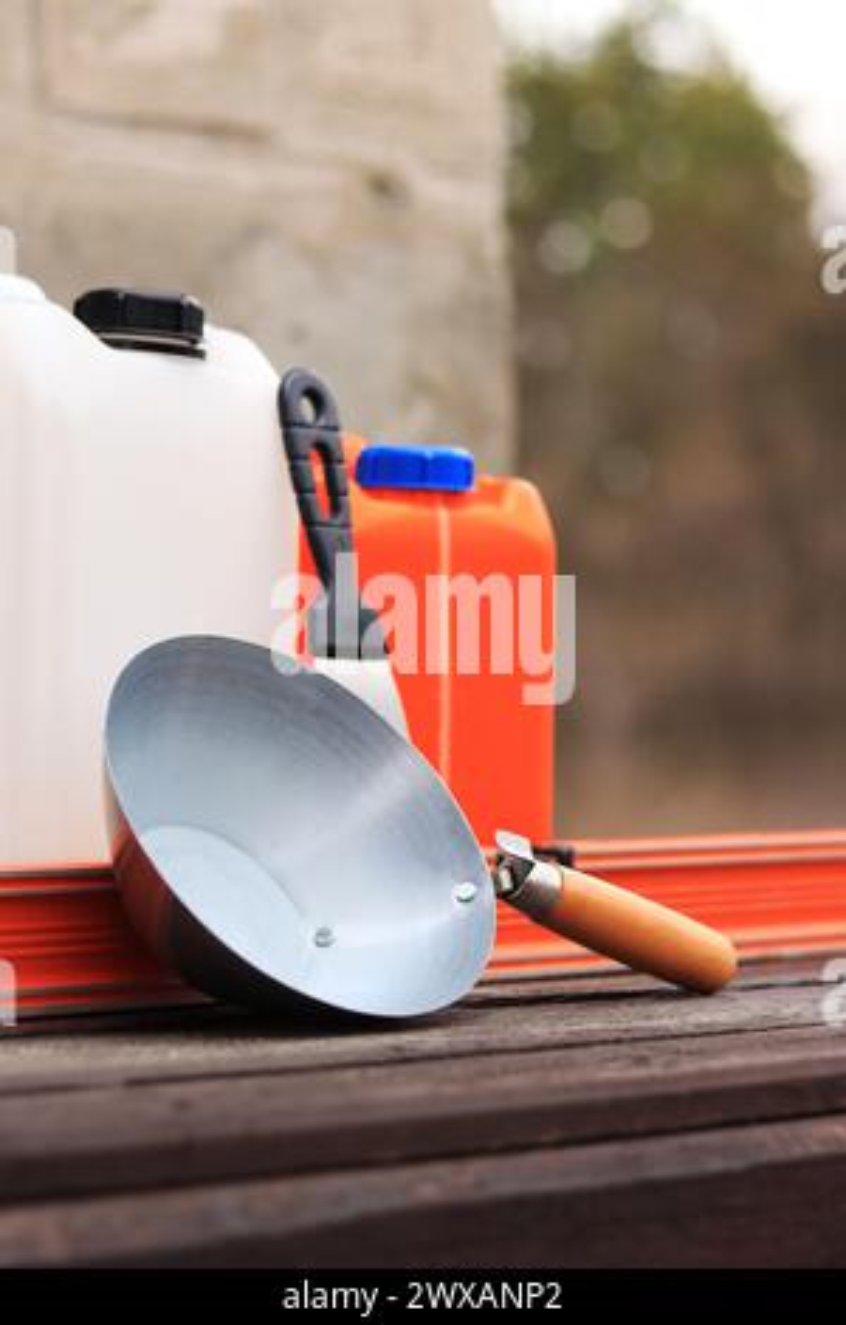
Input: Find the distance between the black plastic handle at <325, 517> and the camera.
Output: Approx. 60.1 inches.
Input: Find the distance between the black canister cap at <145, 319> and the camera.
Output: Approx. 58.9 inches.
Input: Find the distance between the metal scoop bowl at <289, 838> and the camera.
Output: Approx. 55.6 inches.
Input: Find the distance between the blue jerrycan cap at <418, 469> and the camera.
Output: Approx. 61.7 inches.
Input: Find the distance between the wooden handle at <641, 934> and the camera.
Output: Approx. 55.8 inches.
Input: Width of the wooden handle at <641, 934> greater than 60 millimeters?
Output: No.
